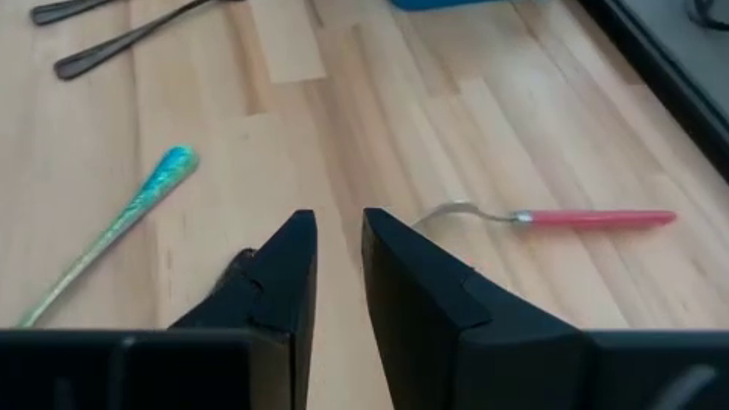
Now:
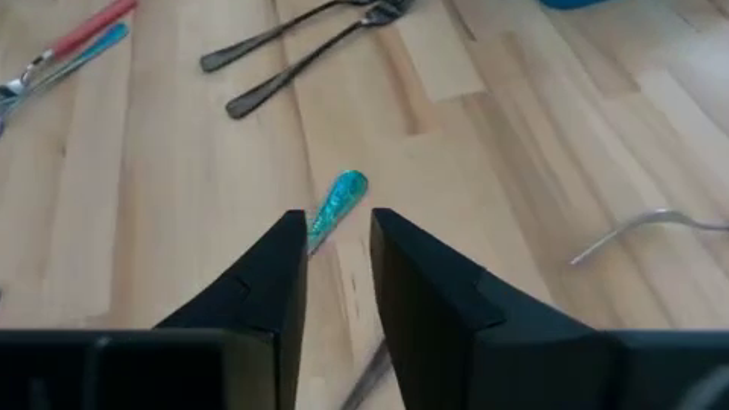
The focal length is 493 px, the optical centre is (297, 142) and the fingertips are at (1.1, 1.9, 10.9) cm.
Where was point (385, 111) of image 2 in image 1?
[226, 88]
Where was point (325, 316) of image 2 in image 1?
[135, 295]
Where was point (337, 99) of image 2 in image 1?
[179, 70]
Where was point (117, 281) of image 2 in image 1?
out of view
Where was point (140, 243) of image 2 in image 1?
out of view
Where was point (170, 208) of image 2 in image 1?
out of view
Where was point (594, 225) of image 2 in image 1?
[405, 213]
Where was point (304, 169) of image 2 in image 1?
[132, 141]
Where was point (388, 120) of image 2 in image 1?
[227, 97]
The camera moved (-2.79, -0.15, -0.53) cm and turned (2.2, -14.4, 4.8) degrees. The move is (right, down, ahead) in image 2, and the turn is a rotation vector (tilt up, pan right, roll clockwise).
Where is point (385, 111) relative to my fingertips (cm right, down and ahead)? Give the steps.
Same point in image 1: (226, 88)
Lens distortion: small
With the camera's turn undone = (226, 88) rotated by (-2.2, 14.4, -4.8) degrees = (347, 108)
Parallax in x = 347 - 385 = -38 px
Pixels from centre = 347 - 297 = 50 px
Depth = (focal length * move right - pixels from centre * move ahead) / parallax = (493 * (-2.79) - 50 * (-0.53)) / (-38) = (-1375.47 - (-26.5)) / (-38) = -1348.97 / (-38) = 35.5 cm
Right of the camera = (x - centre x) * depth / focal length = (385 - 297) * 35.5 / 493 = 6.3 cm
Down from the camera = (y - centre y) * depth / focal length = (111 - 142) * 35.5 / 493 = -2.2 cm
From the fingertips = (right, down, depth) - fingertips = (6.3, -2.2, 35.5) - (1.1, 1.9, 10.9) = (5.2, -4.1, 24.6) cm
Would closing now pinch that exact spot? no
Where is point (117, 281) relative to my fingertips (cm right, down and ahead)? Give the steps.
Same point in image 1: out of view, so can't triangulate
Estimated depth ~ 30.6 cm
Right of the camera = (x - centre x) * depth / focal length = (117 - 297) * 30.6 / 493 = -11.2 cm
Down from the camera = (y - centre y) * depth / focal length = (281 - 142) * 30.6 / 493 = 8.6 cm
From the fingertips = (right, down, depth) - fingertips = (-11.2, 8.6, 30.6) - (1.1, 1.9, 10.9) = (-12.3, 6.7, 19.7) cm
Would closing now pinch that exact spot? no
